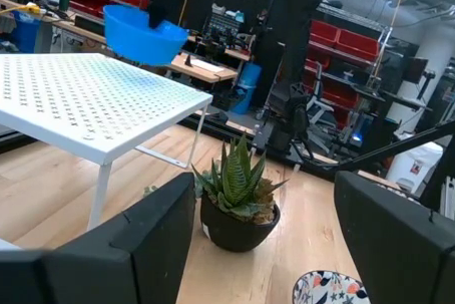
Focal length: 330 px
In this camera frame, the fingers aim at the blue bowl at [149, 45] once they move up.
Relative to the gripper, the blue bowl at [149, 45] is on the left.
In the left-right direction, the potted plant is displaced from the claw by 10 mm left.
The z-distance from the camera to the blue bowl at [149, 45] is 418 mm.
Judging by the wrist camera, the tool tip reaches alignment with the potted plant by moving down.
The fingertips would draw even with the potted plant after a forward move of 213 mm.
